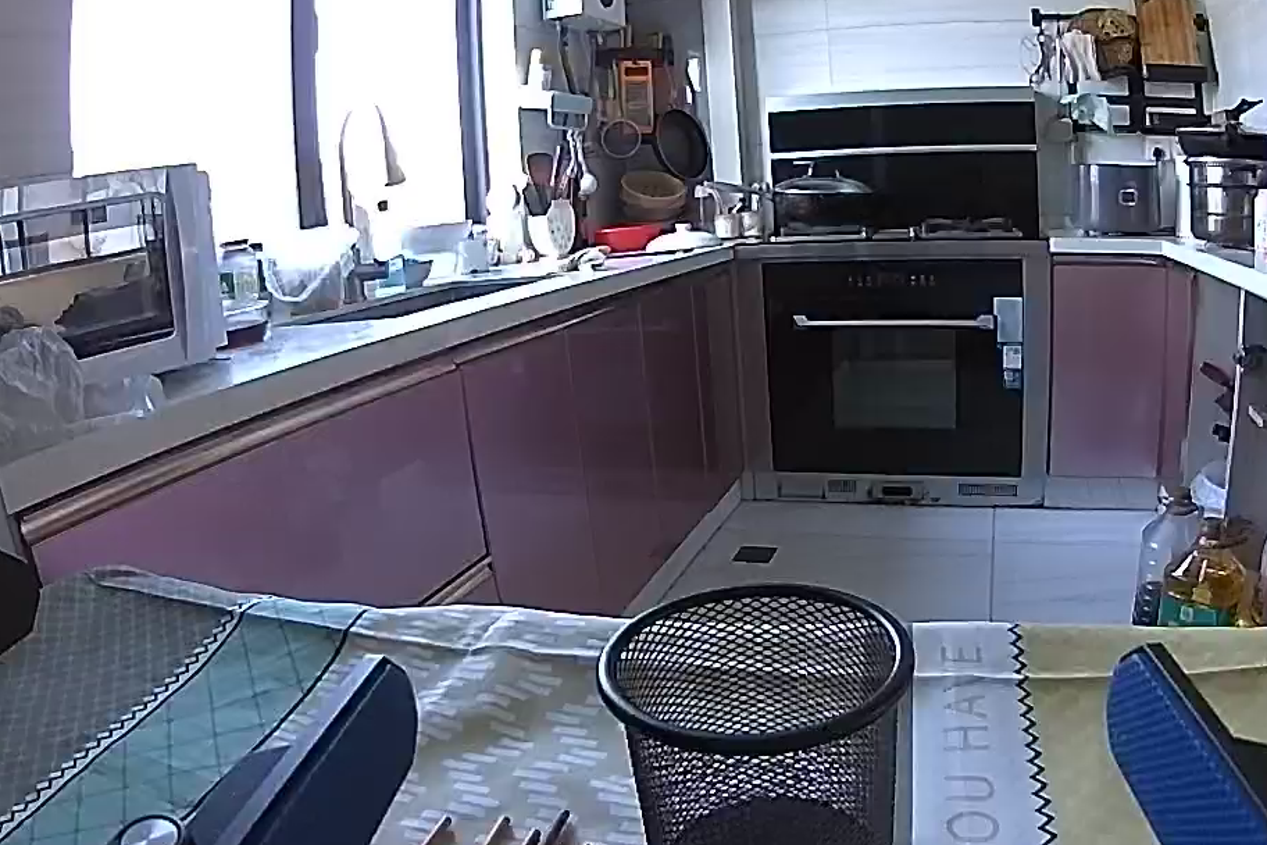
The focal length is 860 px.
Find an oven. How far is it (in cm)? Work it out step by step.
Pixel: (902, 375)
Opposite edges: (750, 369), (1048, 374)
Size in the image = sqrt((1048 - 750)^2 + (374 - 369)^2) = 298 px
Actual size ≈ 86.2 cm
Distance = focal length * actual size / size in the image = 860 * 86.2 / 298 = 248.8 cm
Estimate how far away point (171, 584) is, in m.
0.467
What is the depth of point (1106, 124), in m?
2.496
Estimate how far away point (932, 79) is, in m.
2.668
